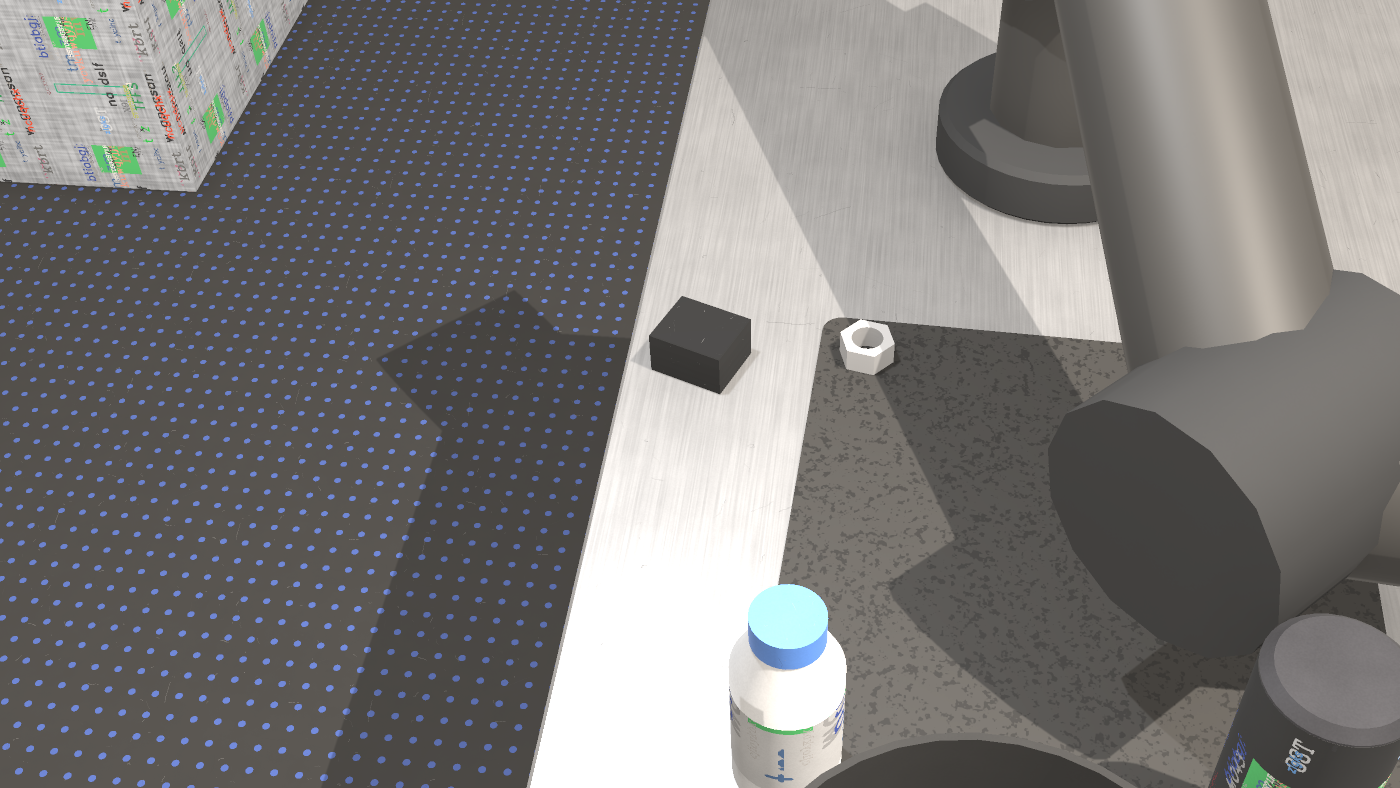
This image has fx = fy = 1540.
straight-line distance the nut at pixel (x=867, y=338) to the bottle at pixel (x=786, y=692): 0.289 m
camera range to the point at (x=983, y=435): 0.776 m
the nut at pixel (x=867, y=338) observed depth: 0.821 m
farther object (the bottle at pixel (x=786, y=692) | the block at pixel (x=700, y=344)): the block
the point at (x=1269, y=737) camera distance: 0.517 m
